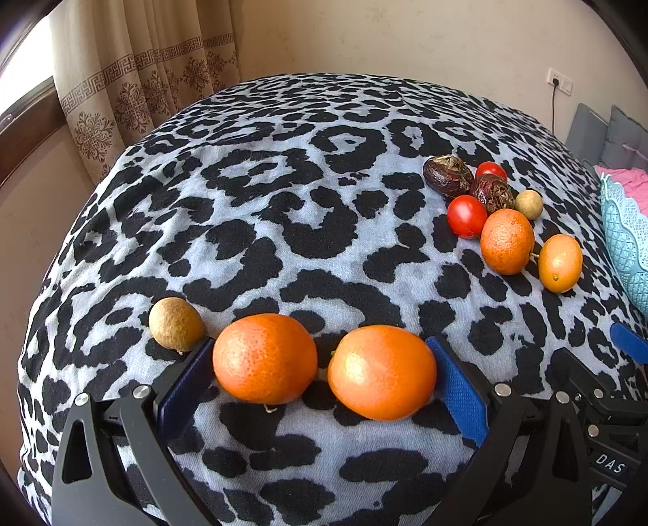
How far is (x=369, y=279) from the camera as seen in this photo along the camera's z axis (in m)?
0.129

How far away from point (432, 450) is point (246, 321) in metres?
0.094

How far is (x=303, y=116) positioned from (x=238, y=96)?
0.174m

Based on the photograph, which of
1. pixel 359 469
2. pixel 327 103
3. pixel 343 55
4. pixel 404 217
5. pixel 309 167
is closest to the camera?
pixel 359 469

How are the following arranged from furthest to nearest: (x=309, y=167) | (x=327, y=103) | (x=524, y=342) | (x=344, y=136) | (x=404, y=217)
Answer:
(x=327, y=103), (x=344, y=136), (x=309, y=167), (x=404, y=217), (x=524, y=342)

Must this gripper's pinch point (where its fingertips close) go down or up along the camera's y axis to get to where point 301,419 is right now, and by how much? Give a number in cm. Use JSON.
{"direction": "down", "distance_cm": 2.7}

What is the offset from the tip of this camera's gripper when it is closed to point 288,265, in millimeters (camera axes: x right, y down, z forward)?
(-17, -36, 5)

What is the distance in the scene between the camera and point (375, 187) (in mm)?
171

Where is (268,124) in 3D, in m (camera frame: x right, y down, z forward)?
(-0.057, -0.154, 0.233)

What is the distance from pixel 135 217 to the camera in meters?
0.160

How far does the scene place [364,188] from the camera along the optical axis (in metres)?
0.170

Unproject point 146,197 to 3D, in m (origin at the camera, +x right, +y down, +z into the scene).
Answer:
(-0.152, -0.061, 0.173)

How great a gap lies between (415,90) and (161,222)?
1.384 feet

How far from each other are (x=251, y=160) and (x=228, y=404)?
0.606 ft

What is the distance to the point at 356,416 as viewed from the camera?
0.290ft

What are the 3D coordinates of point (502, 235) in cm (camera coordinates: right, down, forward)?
(9.9, -1.8, 11.0)

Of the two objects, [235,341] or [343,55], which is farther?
[343,55]

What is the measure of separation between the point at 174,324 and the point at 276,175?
13.2 cm

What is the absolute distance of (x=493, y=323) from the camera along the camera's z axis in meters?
0.110

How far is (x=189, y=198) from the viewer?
0.169m

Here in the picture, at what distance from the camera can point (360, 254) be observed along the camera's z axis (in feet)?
0.453

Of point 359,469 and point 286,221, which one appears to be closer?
point 359,469

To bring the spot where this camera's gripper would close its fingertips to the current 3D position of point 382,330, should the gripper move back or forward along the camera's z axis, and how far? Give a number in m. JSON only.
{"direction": "back", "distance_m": 0.042}

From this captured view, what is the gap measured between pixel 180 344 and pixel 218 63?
3.910 feet

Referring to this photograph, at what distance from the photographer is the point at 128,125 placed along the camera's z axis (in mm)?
392

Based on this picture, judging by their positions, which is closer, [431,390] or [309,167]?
[431,390]

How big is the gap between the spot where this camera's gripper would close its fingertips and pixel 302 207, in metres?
0.081
